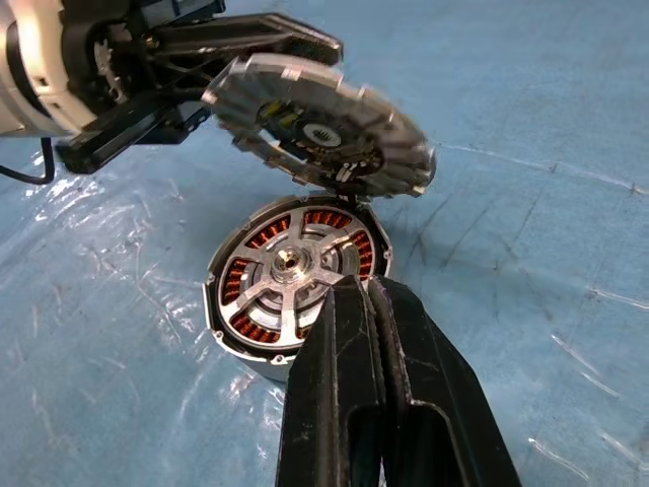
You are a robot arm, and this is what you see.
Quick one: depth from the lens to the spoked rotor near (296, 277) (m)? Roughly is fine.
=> Around 0.18 m.
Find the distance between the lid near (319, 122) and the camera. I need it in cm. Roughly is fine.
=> Maybe 14 cm.
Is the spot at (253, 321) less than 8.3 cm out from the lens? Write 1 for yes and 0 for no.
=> 0
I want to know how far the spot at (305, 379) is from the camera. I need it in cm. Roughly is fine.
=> I'd estimate 7 cm.
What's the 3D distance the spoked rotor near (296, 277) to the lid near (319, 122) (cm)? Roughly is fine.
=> Looks like 7 cm.
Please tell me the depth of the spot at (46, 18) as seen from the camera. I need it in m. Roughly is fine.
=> I'd estimate 0.15 m.
